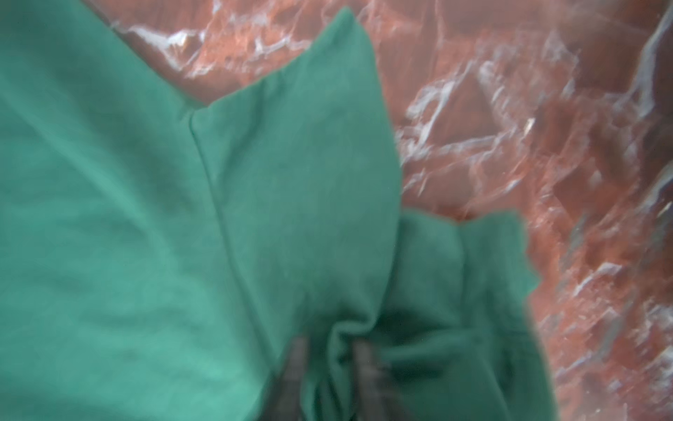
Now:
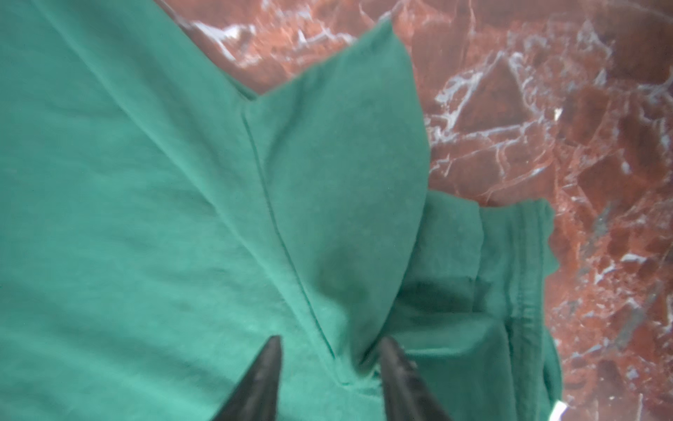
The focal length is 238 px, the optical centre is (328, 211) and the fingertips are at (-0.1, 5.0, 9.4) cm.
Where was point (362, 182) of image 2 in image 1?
[336, 198]
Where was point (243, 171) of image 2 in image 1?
[190, 190]
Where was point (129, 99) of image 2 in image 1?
[42, 113]
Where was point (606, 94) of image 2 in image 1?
[576, 103]
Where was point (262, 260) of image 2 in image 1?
[221, 296]
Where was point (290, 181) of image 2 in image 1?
[251, 200]
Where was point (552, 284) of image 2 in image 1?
[535, 299]
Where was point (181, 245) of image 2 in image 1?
[122, 284]
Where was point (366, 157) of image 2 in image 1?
[336, 170]
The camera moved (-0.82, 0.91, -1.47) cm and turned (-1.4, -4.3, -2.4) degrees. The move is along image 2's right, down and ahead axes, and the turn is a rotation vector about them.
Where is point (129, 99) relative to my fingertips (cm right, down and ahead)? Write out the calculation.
In image 1: (42, 113)
Lens distortion: small
Without the rotation = (42, 113) rotated by (1.4, 4.3, 2.4) degrees = (84, 104)
Disparity in x = 84 - 129 = -45 px
Pixels from centre = 84 - 328 = -244 px
Depth = (focal length * move right - pixels from centre * move ahead) / disparity = (238 * (-0.82) - (-244) * (-1.47)) / (-45) = (-195.16 - 358.68) / (-45) = -553.84 / (-45) = 12.3 cm
Right of the camera: about -10.3 cm
Down from the camera: about -5.5 cm
From the fingertips = (right, down, depth) - fingertips = (-10.3, -5.5, 12.3) - (-0.1, 5.0, 9.4) = (-10.2, -10.5, 2.9) cm
Would closing now pinch that exact spot? no
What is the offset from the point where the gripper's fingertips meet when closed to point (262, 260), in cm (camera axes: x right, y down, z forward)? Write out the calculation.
In image 1: (221, 296)
Lens distortion: small
Without the rotation = (221, 296) rotated by (1.4, 4.3, 2.4) degrees = (239, 283)
Disparity in x = 239 - 262 = -23 px
Pixels from centre = 239 - 328 = -89 px
Depth = (focal length * move right - pixels from centre * move ahead) / disparity = (238 * (-0.82) - (-89) * (-1.47)) / (-23) = (-195.16 - 130.83) / (-23) = -325.99 / (-23) = 14.2 cm
Right of the camera: about -4.0 cm
Down from the camera: about 2.7 cm
From the fingertips = (right, down, depth) - fingertips = (-4.0, 2.7, 14.2) - (-0.1, 5.0, 9.4) = (-3.9, -2.3, 4.8) cm
Would closing now pinch that exact spot? no
